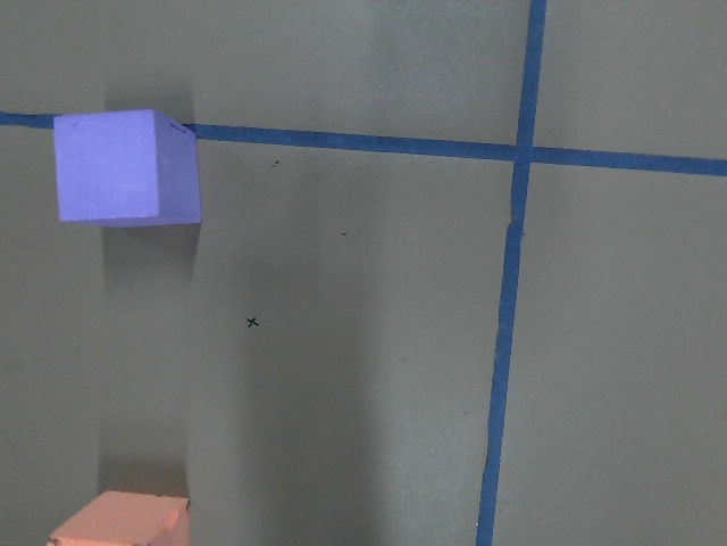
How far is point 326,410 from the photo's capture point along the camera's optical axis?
0.350 meters

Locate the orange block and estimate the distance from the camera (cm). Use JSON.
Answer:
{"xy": [120, 520], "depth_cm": 32.5}

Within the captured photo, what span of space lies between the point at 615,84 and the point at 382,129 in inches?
5.85

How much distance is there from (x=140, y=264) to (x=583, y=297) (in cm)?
29.3

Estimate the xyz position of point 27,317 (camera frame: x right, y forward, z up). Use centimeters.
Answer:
(-23.4, 36.4, -3.2)

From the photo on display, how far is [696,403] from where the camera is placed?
0.332m

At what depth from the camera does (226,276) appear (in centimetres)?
35.2

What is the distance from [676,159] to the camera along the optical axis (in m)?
0.328

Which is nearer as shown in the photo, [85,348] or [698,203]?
[698,203]

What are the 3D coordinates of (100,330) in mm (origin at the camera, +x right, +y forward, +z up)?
(-181, 360, -41)

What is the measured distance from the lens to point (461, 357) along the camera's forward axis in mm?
342

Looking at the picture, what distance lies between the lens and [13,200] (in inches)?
14.25

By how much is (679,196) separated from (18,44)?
0.449 m

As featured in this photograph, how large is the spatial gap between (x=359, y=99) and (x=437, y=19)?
7.1 centimetres

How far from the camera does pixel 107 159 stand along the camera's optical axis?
29.5cm

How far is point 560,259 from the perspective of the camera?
0.336m

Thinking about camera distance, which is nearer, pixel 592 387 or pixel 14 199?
pixel 592 387

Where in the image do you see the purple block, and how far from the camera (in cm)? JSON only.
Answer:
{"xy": [125, 166], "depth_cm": 29.4}
